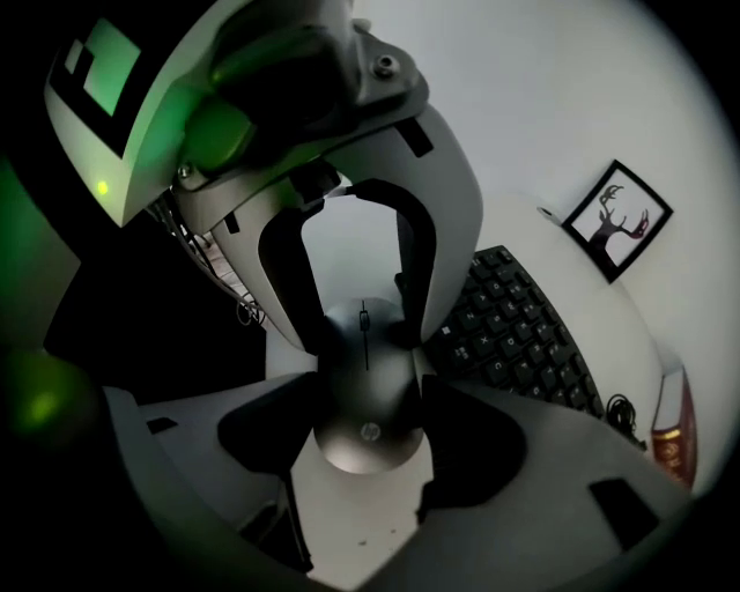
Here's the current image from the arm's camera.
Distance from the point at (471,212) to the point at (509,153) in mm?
~587 mm
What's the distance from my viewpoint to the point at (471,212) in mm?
~68 mm
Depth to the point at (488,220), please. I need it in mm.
~225 mm
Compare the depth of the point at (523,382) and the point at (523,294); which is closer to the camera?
The point at (523,382)
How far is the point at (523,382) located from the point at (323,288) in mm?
~173 mm
